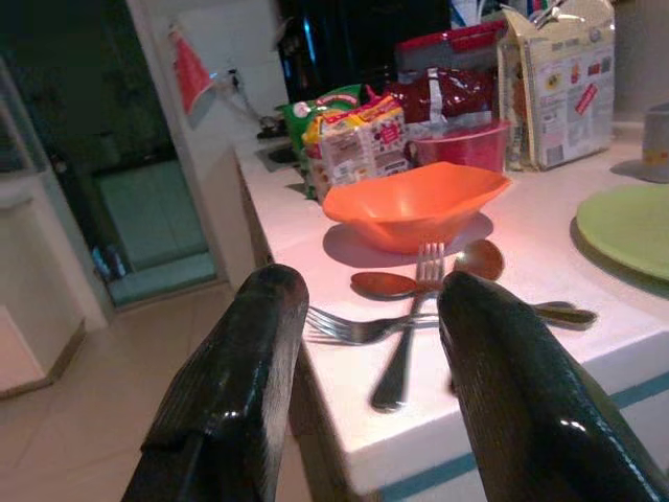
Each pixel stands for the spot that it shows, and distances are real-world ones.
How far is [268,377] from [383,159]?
566 mm

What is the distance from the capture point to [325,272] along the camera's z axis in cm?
43.0

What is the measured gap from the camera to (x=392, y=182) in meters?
0.511

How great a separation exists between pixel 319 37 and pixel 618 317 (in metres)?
0.659

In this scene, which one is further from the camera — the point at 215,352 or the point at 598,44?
the point at 598,44

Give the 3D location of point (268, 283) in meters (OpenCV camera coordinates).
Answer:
(-0.014, 0.006, 0.088)

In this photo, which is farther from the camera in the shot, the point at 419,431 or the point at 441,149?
the point at 441,149

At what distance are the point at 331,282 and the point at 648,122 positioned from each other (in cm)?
39.5

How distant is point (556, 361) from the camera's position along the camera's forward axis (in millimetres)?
64

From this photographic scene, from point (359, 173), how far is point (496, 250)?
275mm

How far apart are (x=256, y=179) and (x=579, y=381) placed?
36.06 inches

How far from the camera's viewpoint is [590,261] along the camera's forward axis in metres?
0.346

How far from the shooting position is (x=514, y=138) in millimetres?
604

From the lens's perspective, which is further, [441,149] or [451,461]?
[441,149]

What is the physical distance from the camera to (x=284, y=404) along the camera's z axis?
0.260ft

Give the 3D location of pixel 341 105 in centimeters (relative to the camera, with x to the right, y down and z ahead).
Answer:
(0.4, -23.0, 65.7)

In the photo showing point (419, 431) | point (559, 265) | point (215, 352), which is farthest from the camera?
point (559, 265)

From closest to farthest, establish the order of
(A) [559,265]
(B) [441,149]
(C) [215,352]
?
(C) [215,352] → (A) [559,265] → (B) [441,149]

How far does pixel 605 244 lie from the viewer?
342 mm

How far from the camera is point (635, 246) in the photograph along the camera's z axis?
0.343 meters

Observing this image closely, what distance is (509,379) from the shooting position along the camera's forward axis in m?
0.065

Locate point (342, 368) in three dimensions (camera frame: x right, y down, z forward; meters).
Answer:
(0.002, 0.076, 0.285)

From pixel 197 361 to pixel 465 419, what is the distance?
2.28 inches
